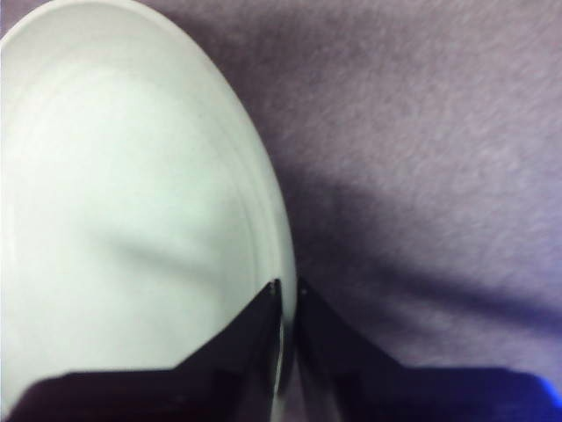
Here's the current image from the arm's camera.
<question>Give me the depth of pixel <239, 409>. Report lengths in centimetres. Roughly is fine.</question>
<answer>7 centimetres.</answer>
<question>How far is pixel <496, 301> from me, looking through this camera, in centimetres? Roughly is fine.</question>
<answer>12 centimetres.</answer>
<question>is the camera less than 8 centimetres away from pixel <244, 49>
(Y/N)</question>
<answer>N.</answer>
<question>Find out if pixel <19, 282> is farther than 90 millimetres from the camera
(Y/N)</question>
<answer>Y.</answer>
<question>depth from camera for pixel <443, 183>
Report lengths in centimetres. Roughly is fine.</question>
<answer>13 centimetres.</answer>
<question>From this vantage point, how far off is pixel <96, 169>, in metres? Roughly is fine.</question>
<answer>0.18 metres.</answer>
